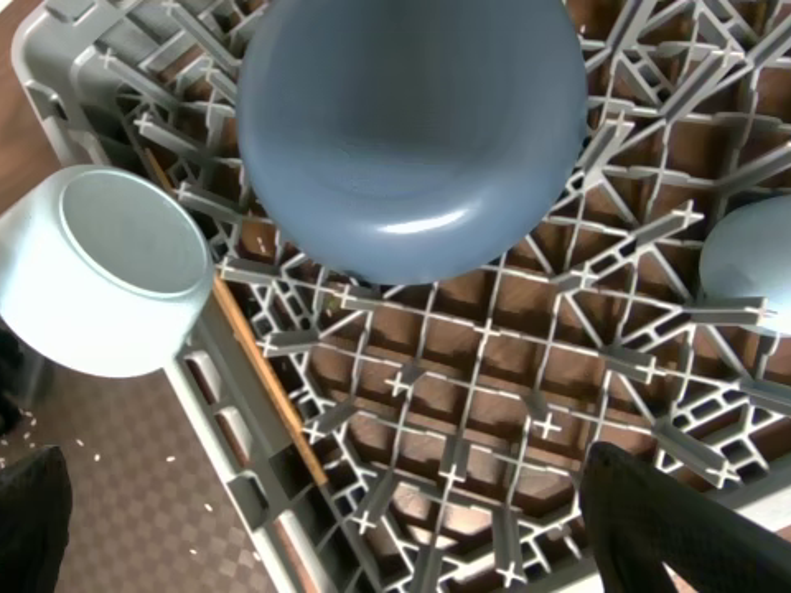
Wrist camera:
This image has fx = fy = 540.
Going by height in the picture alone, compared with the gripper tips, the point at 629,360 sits higher.
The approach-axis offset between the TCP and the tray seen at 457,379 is 21 cm.
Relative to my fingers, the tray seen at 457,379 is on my right.
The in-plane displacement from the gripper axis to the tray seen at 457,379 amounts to 8 cm right and 12 cm down.
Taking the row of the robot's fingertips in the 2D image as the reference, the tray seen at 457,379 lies above it.
